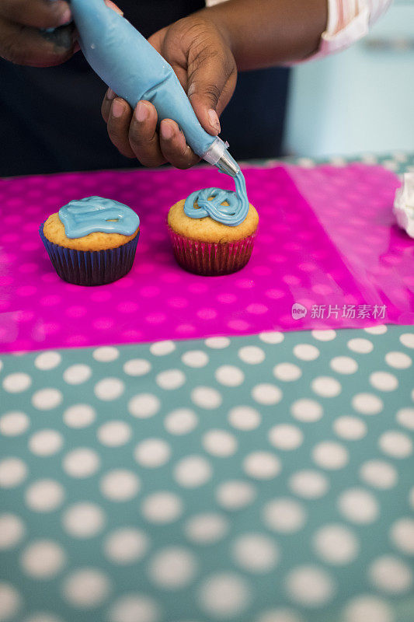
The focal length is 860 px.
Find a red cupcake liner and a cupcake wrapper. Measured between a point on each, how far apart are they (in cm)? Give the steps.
Red cupcake liner: at (211, 254), depth ≈ 63.6 cm
Cupcake wrapper: at (91, 262), depth ≈ 61.9 cm
Difference in the image plane ≈ 8.7 cm
Depth difference = 63.6 - 61.9 = 1.7 cm
Distance = sqrt(difference in the image plane^2 + depth difference^2) = sqrt(8.7^2 + 1.7^2) = 8.9 cm
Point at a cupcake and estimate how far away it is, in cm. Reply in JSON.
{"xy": [213, 231], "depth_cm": 63.7}
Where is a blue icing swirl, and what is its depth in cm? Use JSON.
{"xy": [97, 217], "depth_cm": 63.2}
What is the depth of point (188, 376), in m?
0.547
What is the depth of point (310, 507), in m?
0.474
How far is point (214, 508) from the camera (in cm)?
47.3
